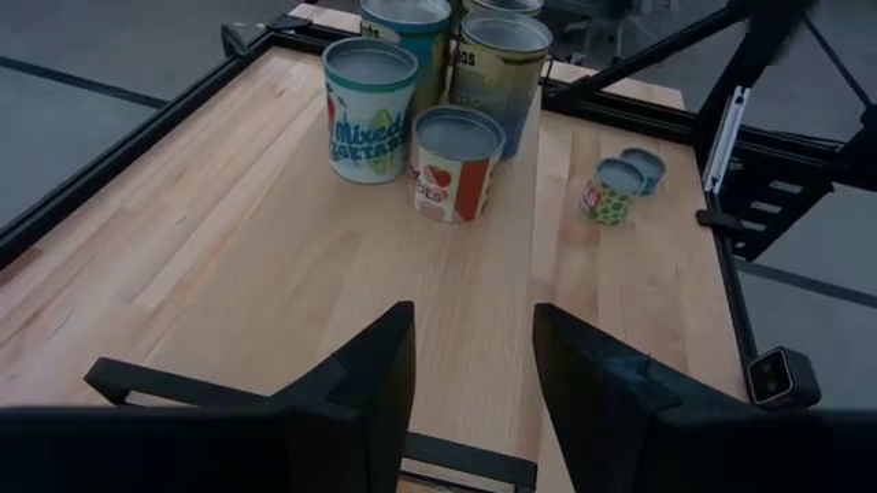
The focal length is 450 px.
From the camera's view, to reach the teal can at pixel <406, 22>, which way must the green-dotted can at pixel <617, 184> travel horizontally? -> left
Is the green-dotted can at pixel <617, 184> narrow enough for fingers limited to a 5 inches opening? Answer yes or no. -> yes
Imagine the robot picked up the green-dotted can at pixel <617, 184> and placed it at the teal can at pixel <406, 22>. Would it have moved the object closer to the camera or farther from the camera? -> closer
